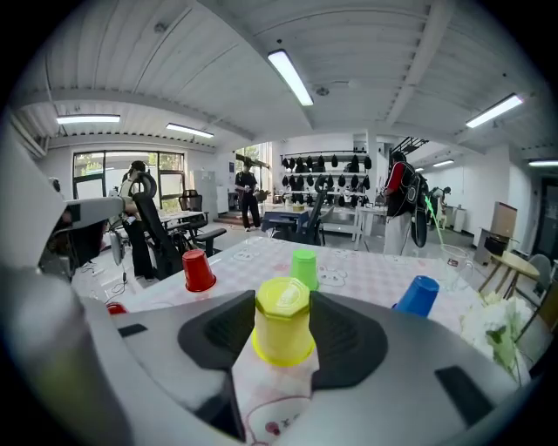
The actual distance between the point at (336,230) and the point at (313,171) is close to 1.52 meters.
The actual distance between the point at (360,214) and the point at (394,300) is close to 2.26 meters.
The actual distance between the point at (301,160) and the point at (333,228) is close to 1.79 meters.
From where the picture was taken, the point at (187,181) is about 3.88 meters away.
Looking through the camera, the point at (313,171) is about 2.89 meters away.
The range from the camera to the point at (333,228) is 3.10 meters.
From the look of it, the point at (301,160) is 2.84 meters from the camera.
